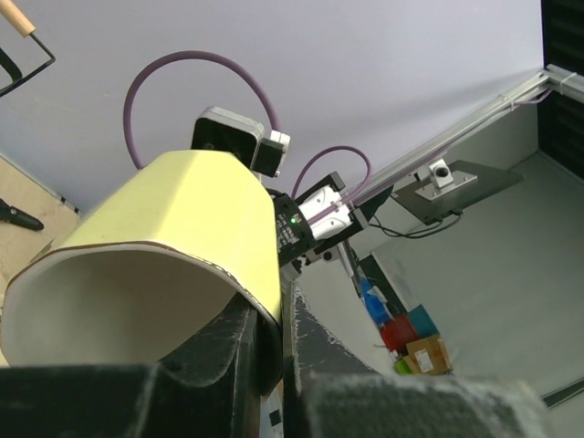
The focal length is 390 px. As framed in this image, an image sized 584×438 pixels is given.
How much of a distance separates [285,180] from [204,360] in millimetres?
772

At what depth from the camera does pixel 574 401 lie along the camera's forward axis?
244.7 centimetres

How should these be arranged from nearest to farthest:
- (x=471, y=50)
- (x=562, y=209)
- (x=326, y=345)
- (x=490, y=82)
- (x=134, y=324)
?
(x=326, y=345) < (x=134, y=324) < (x=471, y=50) < (x=490, y=82) < (x=562, y=209)

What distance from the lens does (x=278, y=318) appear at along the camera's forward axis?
101mm

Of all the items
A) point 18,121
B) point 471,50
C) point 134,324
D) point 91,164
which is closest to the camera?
point 134,324

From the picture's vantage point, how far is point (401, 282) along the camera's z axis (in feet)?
11.131

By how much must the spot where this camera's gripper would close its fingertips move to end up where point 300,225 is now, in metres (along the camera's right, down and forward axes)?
(0.013, -0.019, 0.189)

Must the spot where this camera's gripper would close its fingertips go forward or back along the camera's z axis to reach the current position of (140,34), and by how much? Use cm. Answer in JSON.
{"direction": "forward", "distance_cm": 45.4}

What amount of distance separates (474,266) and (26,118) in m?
3.253

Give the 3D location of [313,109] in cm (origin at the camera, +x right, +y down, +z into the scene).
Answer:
(4.1, -21.0, 75.3)

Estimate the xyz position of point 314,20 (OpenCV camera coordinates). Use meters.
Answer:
(0.037, -0.331, 0.655)

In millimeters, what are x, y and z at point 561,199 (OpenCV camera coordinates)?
(2207, -160, 3176)

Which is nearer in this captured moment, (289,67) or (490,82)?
(289,67)

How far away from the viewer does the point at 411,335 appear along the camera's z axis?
2.956 metres

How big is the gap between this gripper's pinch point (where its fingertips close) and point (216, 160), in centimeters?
6.2

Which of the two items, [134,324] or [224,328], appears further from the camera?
[134,324]

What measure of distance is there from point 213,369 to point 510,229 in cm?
364.7

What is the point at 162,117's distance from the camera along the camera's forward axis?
68.9cm

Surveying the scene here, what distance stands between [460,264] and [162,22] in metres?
3.175

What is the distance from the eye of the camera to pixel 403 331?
9.803ft

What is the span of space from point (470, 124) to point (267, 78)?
45.9 cm

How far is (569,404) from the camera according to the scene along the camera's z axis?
245.2 cm

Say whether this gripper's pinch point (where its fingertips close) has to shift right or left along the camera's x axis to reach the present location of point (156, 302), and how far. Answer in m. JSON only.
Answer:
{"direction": "left", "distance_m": 0.050}

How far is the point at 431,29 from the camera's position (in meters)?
0.718

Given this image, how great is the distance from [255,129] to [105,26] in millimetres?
467

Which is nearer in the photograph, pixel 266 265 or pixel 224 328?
pixel 224 328

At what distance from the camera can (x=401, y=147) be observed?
0.870 m
